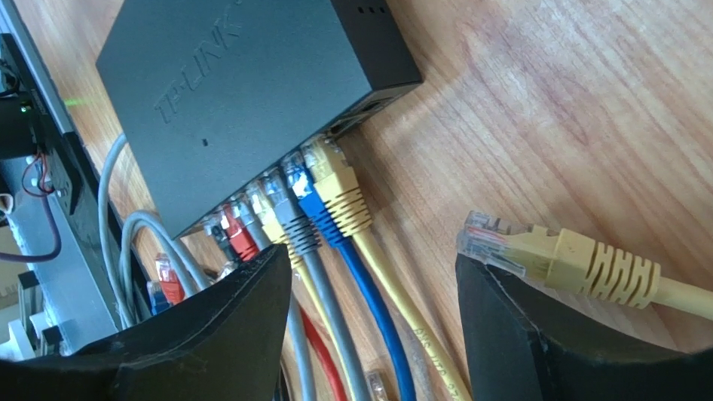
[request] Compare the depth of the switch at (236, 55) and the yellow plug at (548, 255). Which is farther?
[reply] The switch is the farther one.
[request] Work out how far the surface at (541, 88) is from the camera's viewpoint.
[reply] Somewhere near 125 millimeters.
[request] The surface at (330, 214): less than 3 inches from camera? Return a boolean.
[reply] false
